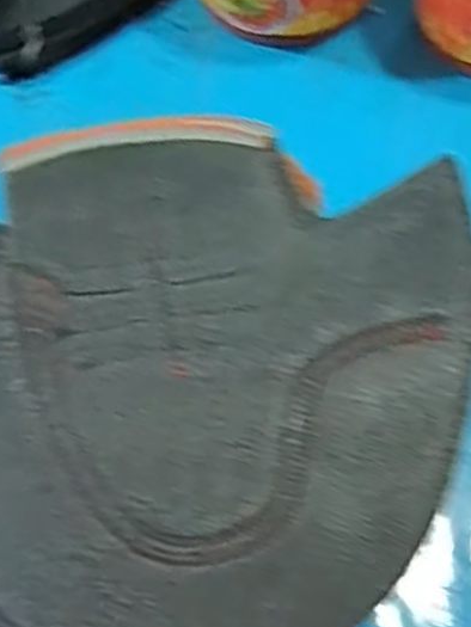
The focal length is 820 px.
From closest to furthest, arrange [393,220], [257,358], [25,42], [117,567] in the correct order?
[117,567]
[257,358]
[393,220]
[25,42]

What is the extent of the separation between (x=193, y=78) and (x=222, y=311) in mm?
242

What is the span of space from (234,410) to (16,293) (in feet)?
0.248

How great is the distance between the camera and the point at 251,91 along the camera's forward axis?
0.454 m

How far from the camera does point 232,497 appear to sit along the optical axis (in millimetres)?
220

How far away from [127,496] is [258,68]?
0.299 m

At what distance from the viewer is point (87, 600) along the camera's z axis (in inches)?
8.29

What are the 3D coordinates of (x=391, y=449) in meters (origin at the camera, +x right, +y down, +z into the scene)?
(0.044, 0.038, 0.224)

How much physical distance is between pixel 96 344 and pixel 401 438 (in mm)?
92

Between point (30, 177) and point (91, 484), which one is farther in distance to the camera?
point (30, 177)

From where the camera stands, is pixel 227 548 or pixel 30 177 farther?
pixel 30 177

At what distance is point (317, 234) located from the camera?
0.852ft

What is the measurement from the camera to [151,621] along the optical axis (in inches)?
8.22

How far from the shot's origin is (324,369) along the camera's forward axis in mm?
235

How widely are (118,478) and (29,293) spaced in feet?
0.212

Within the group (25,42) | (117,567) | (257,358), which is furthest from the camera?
(25,42)

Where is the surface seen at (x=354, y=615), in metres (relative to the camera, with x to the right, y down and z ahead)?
(0.031, 0.080, 0.210)

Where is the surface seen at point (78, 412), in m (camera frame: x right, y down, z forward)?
(-0.044, 0.028, 0.231)

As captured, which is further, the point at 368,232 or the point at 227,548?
the point at 368,232

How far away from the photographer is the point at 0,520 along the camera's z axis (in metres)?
0.219

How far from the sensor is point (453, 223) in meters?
0.265

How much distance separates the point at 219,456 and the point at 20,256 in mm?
89

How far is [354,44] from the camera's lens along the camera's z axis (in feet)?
1.464
